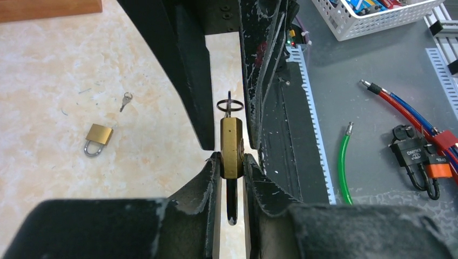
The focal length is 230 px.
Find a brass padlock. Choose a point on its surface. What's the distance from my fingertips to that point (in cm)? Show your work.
Where the fingertips would meet: pixel (232, 159), depth ≈ 14.9 cm
Brass padlock: pixel (99, 135), depth ≈ 41.4 cm
Ahead = object depth − fingertip depth = 41.4 − 14.9 = 26.5 cm
Right of the fingertips ≈ -23.8 cm
Down from the fingertips ≈ -0.9 cm
Straight-line distance = √(ahead² + right² + down²) = √(26.5² + (-23.8)² + (-0.9)²) = 35.6 cm
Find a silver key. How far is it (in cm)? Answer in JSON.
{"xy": [128, 95], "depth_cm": 46.0}
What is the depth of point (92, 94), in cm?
45.2
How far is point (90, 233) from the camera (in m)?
0.031
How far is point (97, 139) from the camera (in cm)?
41.0
